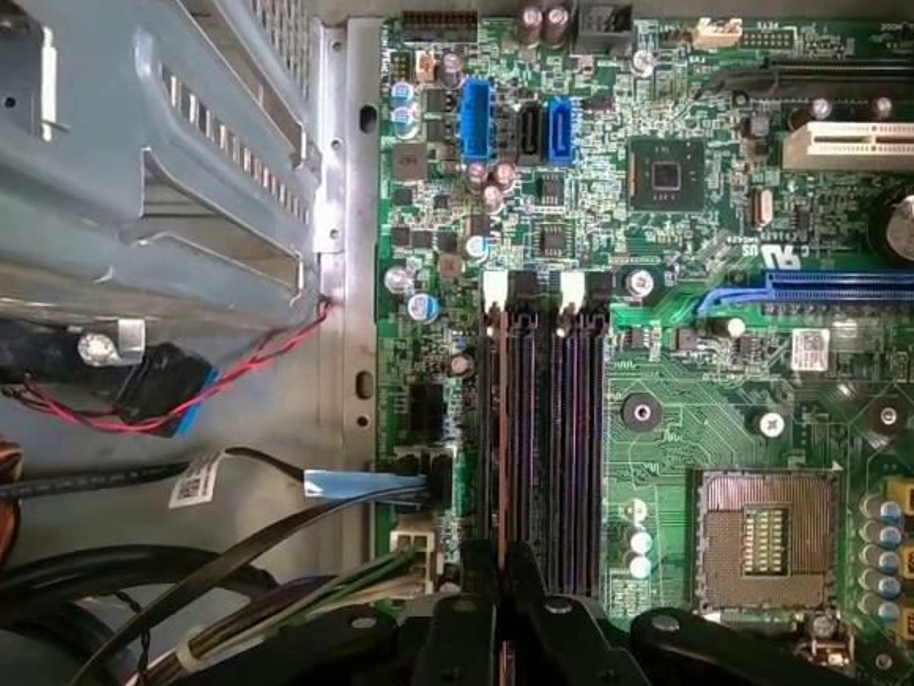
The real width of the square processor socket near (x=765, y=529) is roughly 4.2 cm.
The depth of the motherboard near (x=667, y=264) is 18.8 cm.
